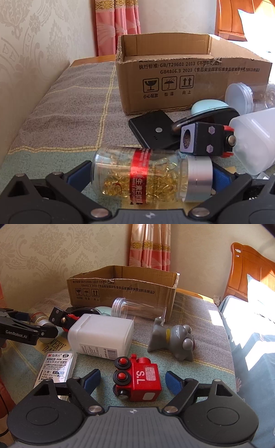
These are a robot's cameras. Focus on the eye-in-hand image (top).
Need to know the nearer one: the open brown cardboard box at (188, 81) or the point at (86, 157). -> The point at (86, 157).
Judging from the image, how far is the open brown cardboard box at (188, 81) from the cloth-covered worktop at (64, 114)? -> About 183 mm.
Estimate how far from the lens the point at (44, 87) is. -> About 332 mm.
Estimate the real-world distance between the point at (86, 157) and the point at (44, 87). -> About 234 mm.
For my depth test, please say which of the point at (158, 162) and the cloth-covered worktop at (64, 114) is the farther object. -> The cloth-covered worktop at (64, 114).
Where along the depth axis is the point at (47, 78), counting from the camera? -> About 348 mm.
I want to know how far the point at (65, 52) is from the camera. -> About 454 mm.
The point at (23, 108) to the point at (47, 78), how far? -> About 123 mm.
